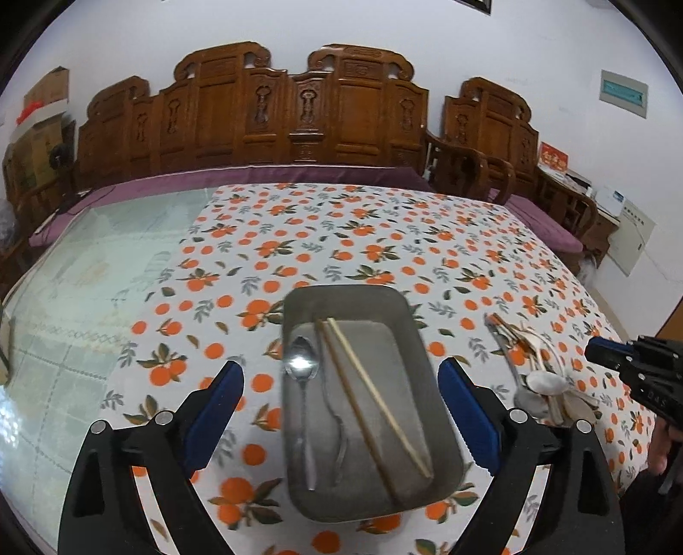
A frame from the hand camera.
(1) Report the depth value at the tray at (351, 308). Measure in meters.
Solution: Approximately 0.284 meters.
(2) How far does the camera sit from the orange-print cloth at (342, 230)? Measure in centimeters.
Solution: Approximately 45.8 centimeters.
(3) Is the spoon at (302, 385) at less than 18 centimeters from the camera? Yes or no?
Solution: No.
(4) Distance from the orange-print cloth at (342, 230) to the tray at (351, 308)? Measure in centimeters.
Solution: Approximately 20.9 centimeters.
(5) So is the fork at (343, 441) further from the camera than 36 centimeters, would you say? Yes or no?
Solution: No.
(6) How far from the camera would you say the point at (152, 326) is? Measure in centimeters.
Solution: Approximately 25.8 centimeters.
